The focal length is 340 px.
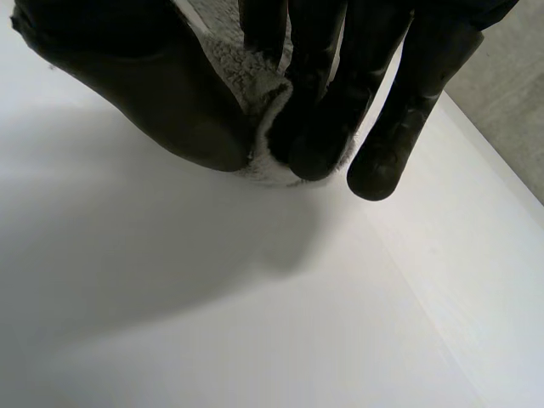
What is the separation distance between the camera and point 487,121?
0.603 metres

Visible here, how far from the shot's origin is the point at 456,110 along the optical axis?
0.609 metres

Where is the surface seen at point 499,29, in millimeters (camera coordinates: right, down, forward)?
(403, -301, 580)

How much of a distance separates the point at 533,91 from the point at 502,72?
2.33 inches

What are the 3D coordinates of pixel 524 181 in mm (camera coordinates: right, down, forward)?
(438, -34, 570)

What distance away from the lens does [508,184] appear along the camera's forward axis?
0.516m

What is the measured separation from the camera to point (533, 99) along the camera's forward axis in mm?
555

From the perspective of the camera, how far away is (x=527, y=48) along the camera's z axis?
21.84 inches

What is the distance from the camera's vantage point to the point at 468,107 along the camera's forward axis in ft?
2.044

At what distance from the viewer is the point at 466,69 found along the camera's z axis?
619mm

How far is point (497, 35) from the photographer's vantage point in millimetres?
582

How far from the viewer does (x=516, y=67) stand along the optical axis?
567mm

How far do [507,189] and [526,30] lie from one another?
28.3 centimetres

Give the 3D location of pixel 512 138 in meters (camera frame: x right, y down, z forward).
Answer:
(0.425, -0.110, 0.580)
